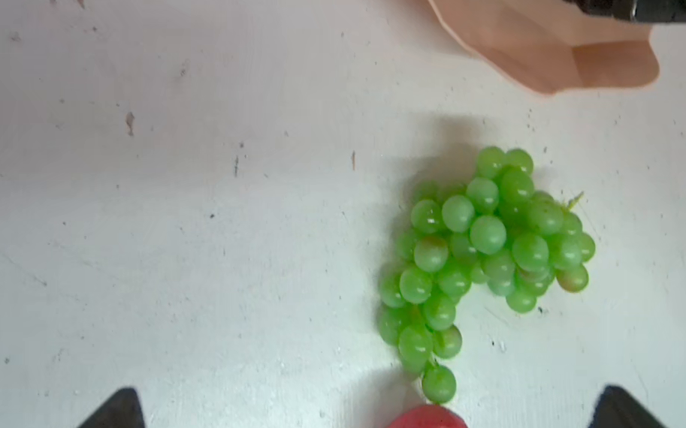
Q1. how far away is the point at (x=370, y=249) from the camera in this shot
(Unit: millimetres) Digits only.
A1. 303

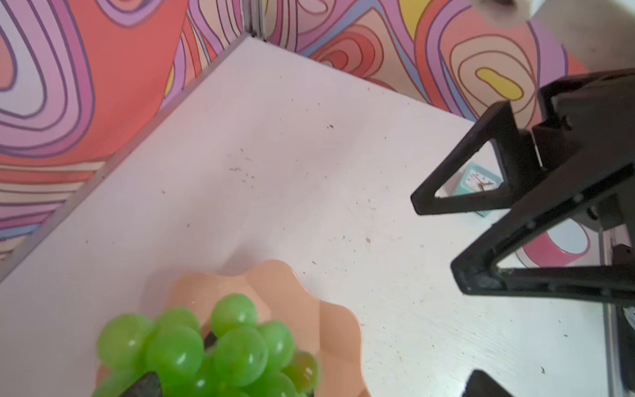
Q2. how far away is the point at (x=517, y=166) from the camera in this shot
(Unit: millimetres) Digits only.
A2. 195

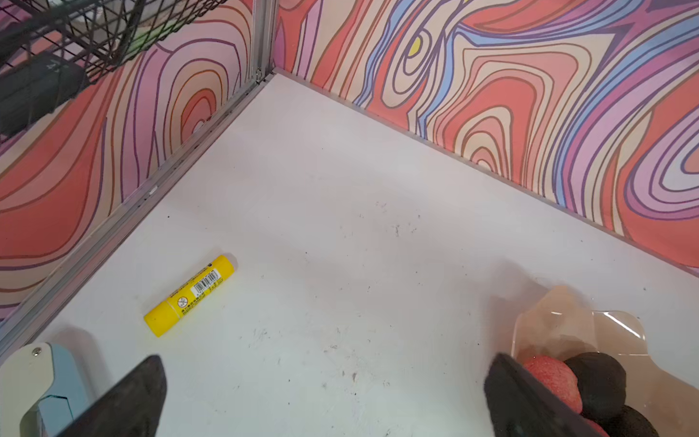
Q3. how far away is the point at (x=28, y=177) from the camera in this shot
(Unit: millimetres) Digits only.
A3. 286

